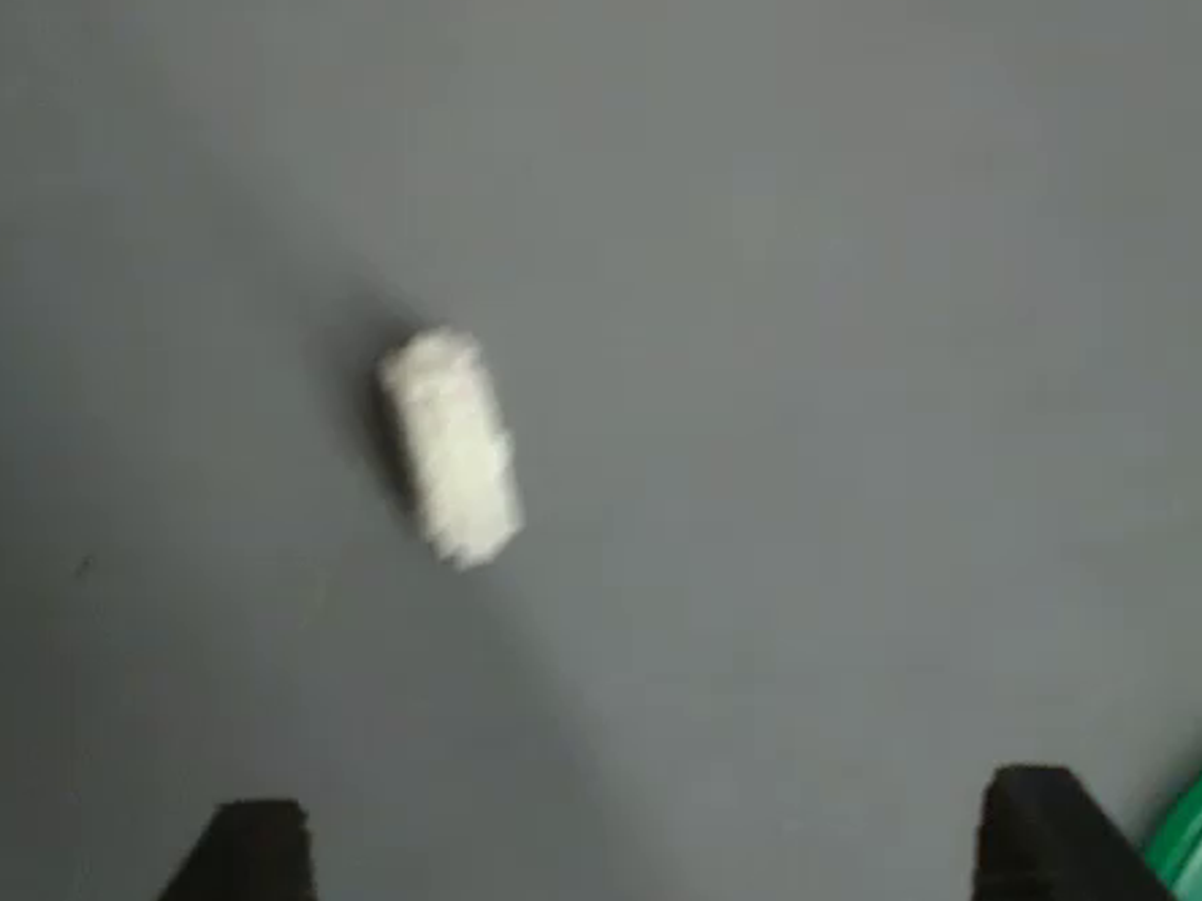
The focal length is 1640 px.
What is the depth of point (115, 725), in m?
0.234
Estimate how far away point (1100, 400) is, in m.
0.251
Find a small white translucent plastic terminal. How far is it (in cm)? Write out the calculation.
Position in the image: (435, 375)
Edges: (424, 331), (486, 559)
Size in pixels = √((486 - 424)² + (559 - 331)²) = 236 px
Physical size ≈ 3.1 cm
Depth = focal length · physical size / size in pixels = 1640 · 3.1 / 236 = 21.5 cm
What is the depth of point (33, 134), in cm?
21.5
